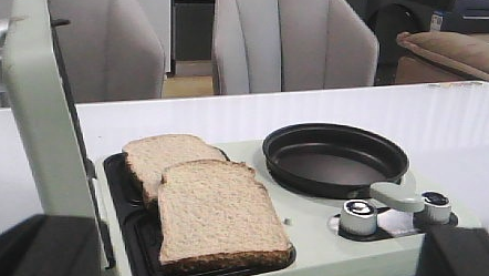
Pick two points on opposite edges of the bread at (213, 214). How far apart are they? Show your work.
True span ≈ 10.1 cm
Opposite edges: (160, 218), (274, 211)
Span in the image = √((274 - 160)² + (218 - 211)²) = 114 px
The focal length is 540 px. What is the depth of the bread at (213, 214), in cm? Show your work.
Depth = focal length × true span / span in the image = 540 × 10.1 / 114 = 47.8 cm
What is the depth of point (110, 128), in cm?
82.9
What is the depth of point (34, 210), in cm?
60.3
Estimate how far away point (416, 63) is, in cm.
196.9
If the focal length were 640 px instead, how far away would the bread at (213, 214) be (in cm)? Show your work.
Depth = focal length × true span / span in the image = 640 × 10.1 / 114 = 56.7 cm
